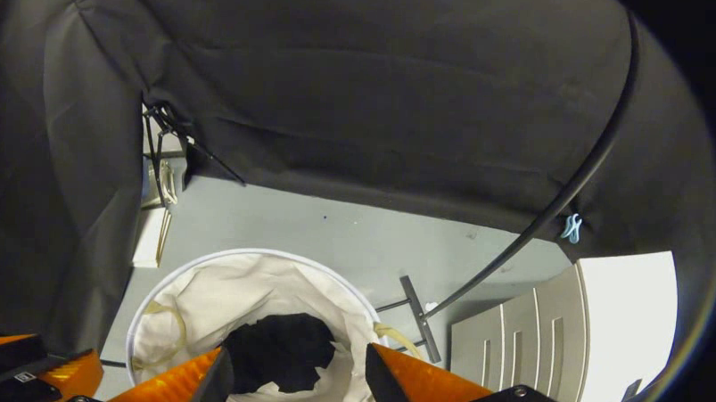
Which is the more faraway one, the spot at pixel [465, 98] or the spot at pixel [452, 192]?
spot at pixel [452, 192]
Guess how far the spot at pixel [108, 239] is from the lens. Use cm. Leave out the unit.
64.0
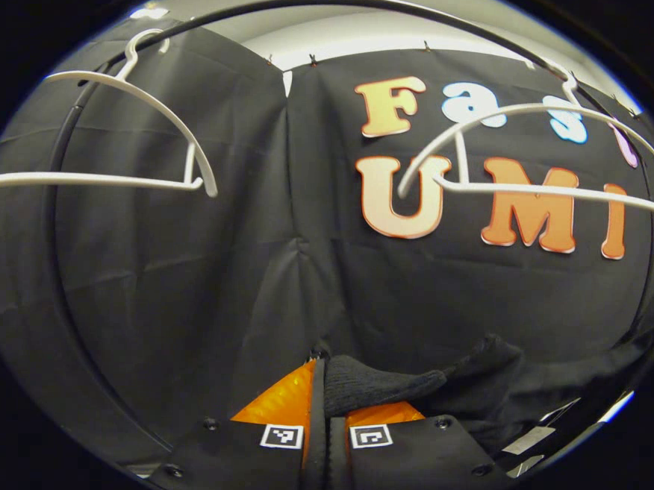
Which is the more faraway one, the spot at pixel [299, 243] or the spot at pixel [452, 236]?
spot at pixel [299, 243]
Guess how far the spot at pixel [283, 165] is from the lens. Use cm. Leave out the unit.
100.1
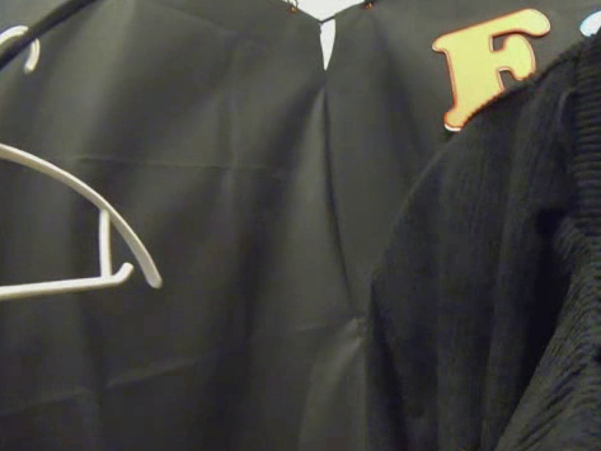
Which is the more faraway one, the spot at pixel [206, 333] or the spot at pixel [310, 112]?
spot at pixel [310, 112]
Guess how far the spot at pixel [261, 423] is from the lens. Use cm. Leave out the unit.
76.5
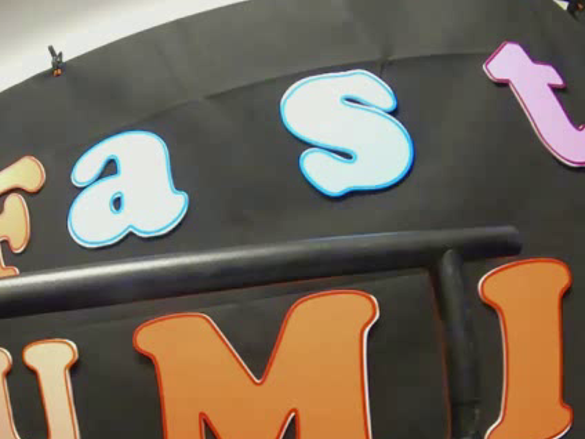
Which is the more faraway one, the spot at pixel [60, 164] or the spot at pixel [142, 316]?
spot at pixel [60, 164]
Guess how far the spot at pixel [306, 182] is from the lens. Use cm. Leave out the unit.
71.7
